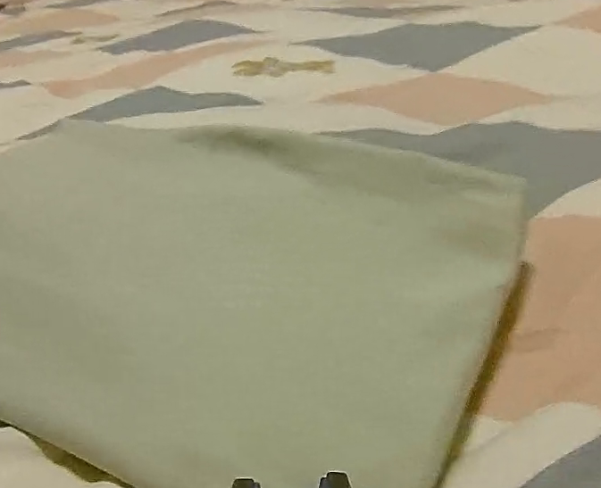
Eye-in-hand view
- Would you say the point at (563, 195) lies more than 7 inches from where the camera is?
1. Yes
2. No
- 1
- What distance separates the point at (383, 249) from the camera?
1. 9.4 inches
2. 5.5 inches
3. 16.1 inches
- 1
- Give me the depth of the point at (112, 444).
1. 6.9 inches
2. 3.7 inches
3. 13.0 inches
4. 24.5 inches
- 1
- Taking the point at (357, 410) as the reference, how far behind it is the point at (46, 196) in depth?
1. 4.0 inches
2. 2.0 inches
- 1
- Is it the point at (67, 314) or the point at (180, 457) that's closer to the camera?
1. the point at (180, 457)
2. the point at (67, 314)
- 1
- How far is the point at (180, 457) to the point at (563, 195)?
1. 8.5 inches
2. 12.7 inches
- 1
